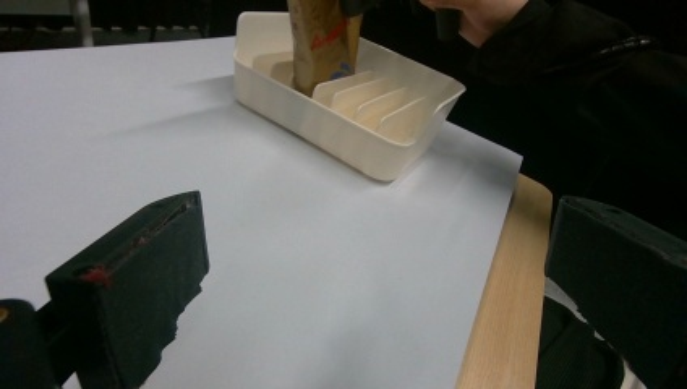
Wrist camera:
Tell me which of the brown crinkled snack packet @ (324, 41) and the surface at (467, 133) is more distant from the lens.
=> the surface at (467, 133)
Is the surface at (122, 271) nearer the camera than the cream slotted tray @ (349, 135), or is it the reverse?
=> the surface at (122, 271)
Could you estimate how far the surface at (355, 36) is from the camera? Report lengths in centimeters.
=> 36.6 centimeters
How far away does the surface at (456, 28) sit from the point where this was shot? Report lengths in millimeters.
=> 372 millimeters
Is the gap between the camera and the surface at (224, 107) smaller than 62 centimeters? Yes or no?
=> yes
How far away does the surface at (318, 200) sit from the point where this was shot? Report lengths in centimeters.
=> 30.6 centimeters
